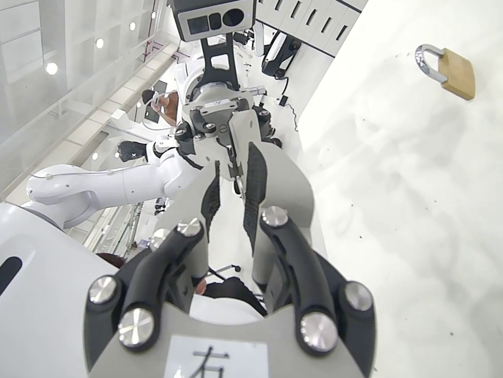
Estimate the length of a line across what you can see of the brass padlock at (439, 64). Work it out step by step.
Actual size ≈ 6.5 cm
Edges: (414, 51), (476, 85)
Apparent size = √((476 − 414)² + (85 − 51)²) = 71 px
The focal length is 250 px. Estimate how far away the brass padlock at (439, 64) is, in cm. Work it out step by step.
Distance = focal length × actual size / apparent size = 250 × 6.5 / 71 = 22.9 cm
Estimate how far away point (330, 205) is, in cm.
38.8
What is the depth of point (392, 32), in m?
0.374
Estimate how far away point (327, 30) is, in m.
2.064
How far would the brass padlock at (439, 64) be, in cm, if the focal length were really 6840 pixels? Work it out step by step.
Distance = focal length × actual size / apparent size = 6840 × 6.5 / 71 = 626.2 cm
